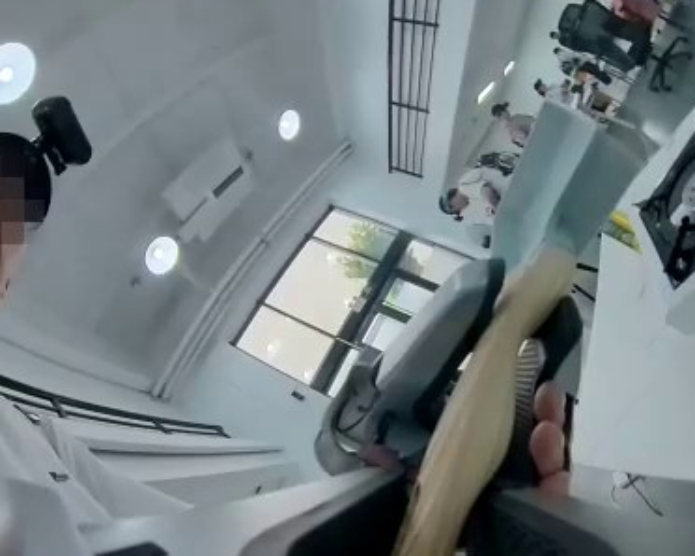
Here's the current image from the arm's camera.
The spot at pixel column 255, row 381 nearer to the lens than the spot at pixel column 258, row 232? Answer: Yes
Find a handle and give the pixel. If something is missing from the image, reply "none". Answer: column 462, row 420
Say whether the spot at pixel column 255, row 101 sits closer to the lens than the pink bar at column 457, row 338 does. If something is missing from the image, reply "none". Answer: none
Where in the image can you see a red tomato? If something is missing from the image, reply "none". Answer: none
